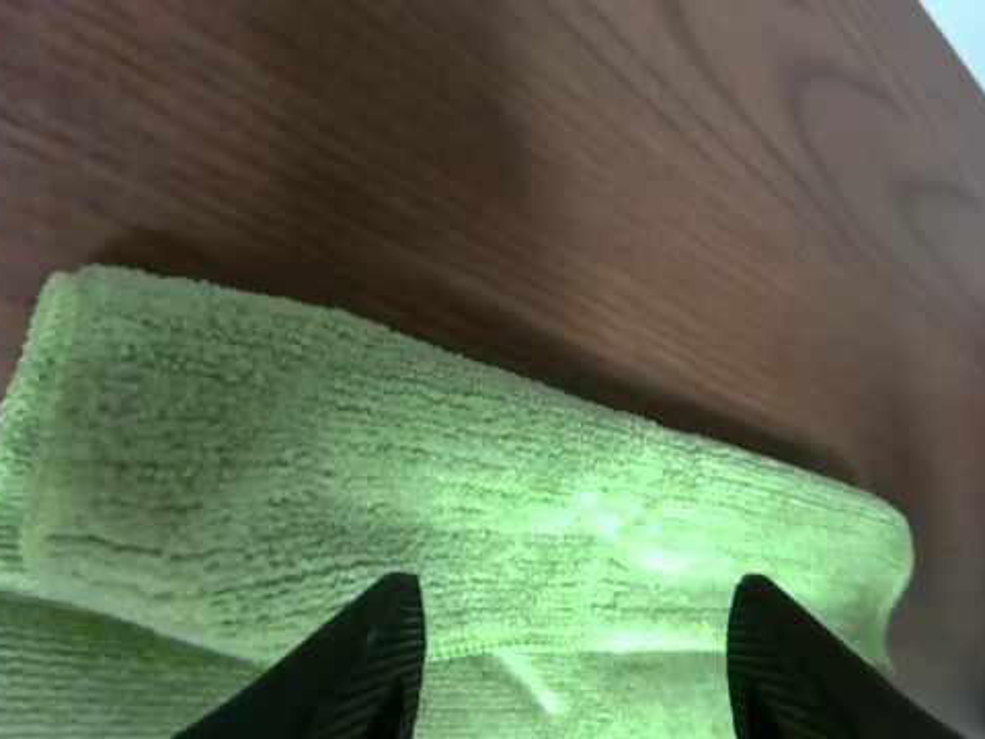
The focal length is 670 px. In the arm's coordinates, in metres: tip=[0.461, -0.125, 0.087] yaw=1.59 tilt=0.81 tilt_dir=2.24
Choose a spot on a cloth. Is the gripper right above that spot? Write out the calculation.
Cloth: at (251, 452)
Going straight down, the gripper lands at: (363, 518)
Offset right in the image ≈ -0.025 m
Offset up in the image ≈ 0.016 m
Image right, in the arm's axes = (cos(yaw), sin(yaw)) = (cos(1.59), sin(1.59)) = (-0.019, 1.000)
Image up, in the arm's axes = (-sin(yaw), cos(yaw)) = (-1.000, -0.019)
Move = offset right × image right + offset up × image up = -0.025 × (-0.019, 1.000) + 0.016 × (-1.000, -0.019) = (-0.016, -0.025) m
Target = tip + move = (0.461, -0.125) + (-0.016, -0.025) = (0.445, -0.150) m
Length of the move = √((-0.016)² + (-0.025)²) = 0.030 m
Lined up (within 0.02 m)? 0.030 ≥ 0.02, so no
